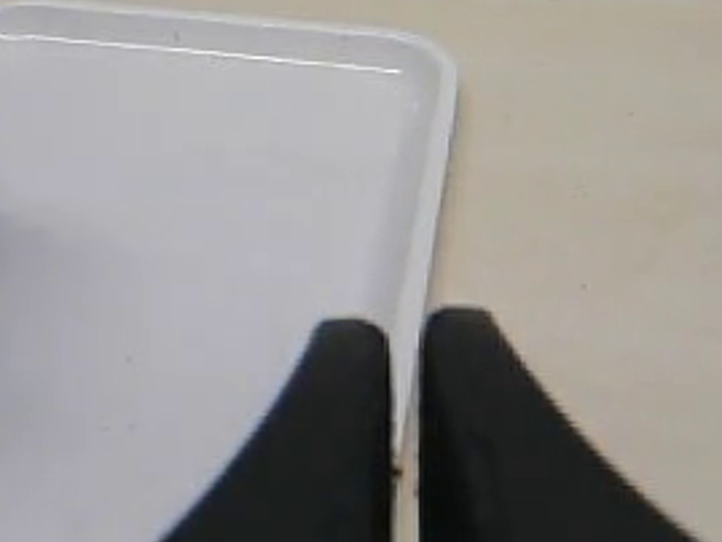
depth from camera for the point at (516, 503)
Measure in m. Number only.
0.084

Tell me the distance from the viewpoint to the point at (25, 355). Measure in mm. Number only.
385

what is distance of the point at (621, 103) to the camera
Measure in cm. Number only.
48.6

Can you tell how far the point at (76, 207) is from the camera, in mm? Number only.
436

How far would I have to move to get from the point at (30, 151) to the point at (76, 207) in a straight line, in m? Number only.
0.037

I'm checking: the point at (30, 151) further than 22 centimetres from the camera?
yes

